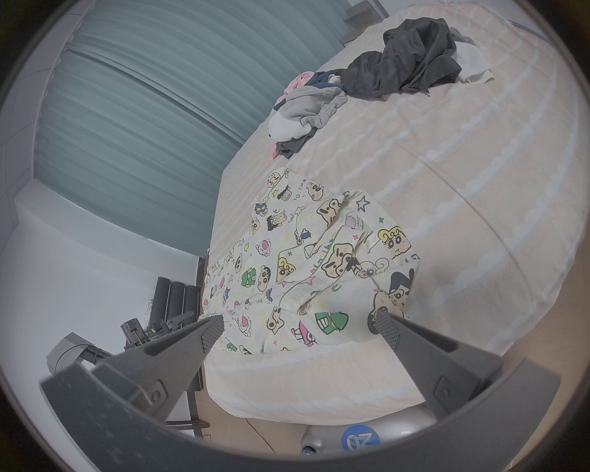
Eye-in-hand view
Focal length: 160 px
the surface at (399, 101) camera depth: 0.238 m
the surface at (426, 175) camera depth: 0.175 m
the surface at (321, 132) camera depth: 0.399 m
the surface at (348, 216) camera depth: 0.241 m
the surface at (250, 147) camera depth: 0.932 m
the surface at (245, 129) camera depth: 1.240 m
